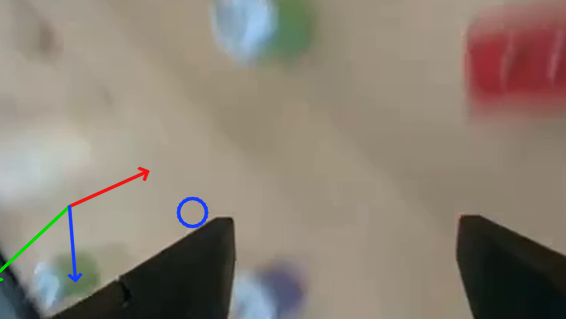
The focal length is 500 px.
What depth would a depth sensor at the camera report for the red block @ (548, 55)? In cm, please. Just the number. 14.3
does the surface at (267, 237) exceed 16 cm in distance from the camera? Yes.
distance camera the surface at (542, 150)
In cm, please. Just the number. 19.8
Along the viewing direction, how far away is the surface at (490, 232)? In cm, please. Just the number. 9.3
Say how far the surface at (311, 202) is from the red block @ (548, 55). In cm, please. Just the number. 15.2
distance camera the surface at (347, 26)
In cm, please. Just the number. 24.4
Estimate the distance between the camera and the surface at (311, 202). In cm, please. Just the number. 27.0
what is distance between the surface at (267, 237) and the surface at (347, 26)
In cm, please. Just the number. 12.8
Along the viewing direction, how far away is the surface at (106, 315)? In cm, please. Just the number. 6.5
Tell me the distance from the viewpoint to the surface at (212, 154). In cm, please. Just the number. 31.1
